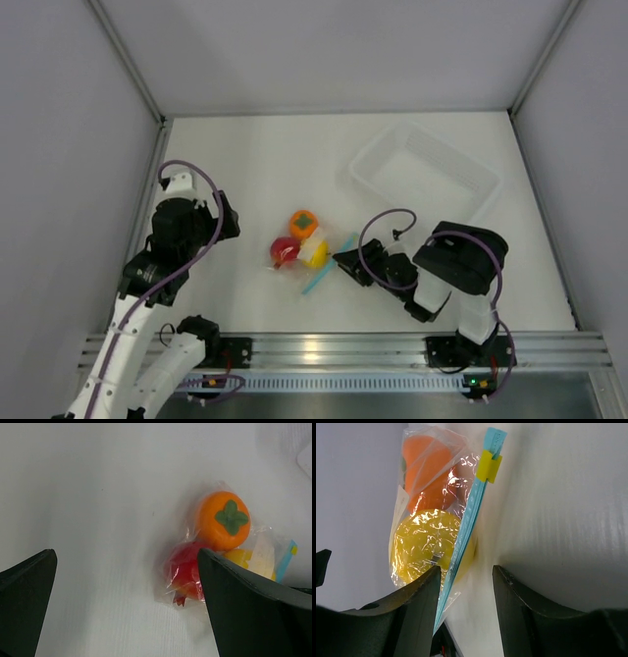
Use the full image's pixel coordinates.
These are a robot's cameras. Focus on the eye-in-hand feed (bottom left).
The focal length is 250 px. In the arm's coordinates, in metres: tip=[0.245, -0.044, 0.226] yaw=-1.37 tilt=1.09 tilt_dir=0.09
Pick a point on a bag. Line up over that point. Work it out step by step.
Bag: at (186, 566)
Where the gripper would land: (97, 567)
Offset right in the picture ≈ 0.114 m
Offset up in the picture ≈ -0.001 m
Picture right, in the arm's axes = (cos(yaw), sin(yaw)) = (cos(-1.37), sin(-1.37)) = (0.199, -0.980)
Picture up, in the arm's axes = (-sin(yaw), cos(yaw)) = (0.980, 0.199)
Move = offset right × picture right + offset up × picture up = 0.114 × (0.199, -0.980) + (-0.001) × (0.980, 0.199) = (0.022, -0.112) m
Target = tip + move = (0.245, -0.044) + (0.022, -0.112) = (0.267, -0.156) m
Distance to move = √(0.022² + (-0.112)²) = 0.114 m
Lined up already (within 0.02 m)? 0.114 ≥ 0.02, so no
